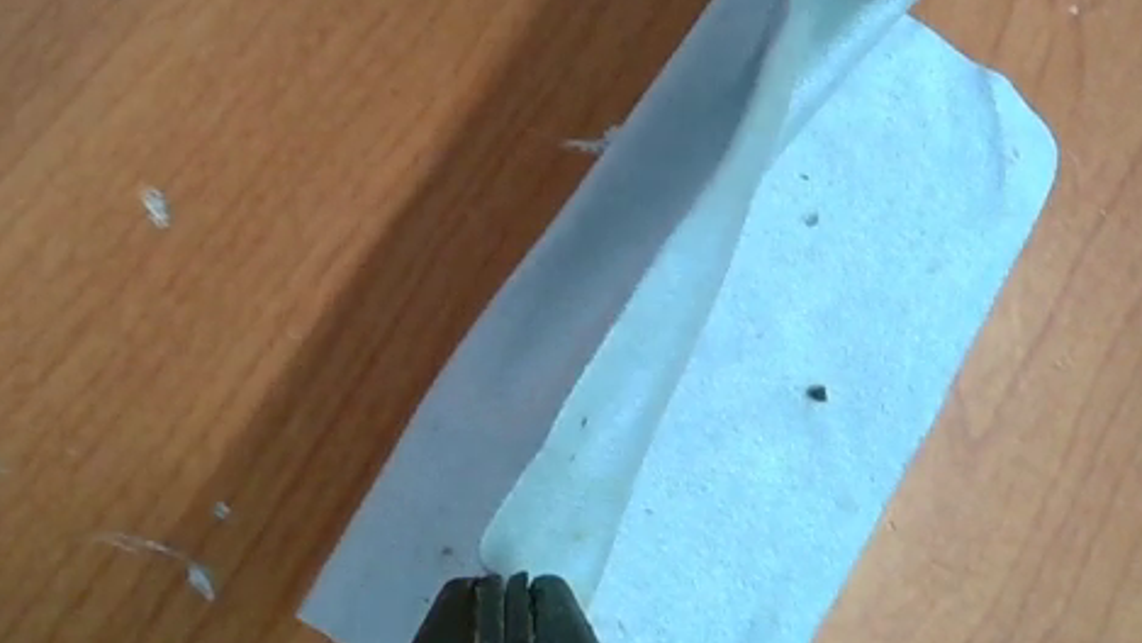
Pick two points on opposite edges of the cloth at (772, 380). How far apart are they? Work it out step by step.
Physical span ≈ 7.1 cm
Endpoints: (538, 241), (908, 462)
Span in the image = √((908 - 538)² + (462 - 241)²) = 431 px
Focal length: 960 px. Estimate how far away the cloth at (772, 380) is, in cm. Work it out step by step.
Distance = focal length × physical span / span in the image = 960 × 7.1 / 431 = 15.8 cm
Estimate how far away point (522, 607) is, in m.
0.084
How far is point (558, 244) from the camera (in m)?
0.146
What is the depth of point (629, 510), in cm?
14.5
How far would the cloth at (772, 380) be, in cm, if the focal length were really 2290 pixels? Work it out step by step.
Distance = focal length × physical span / span in the image = 2290 × 7.1 / 431 = 37.7 cm
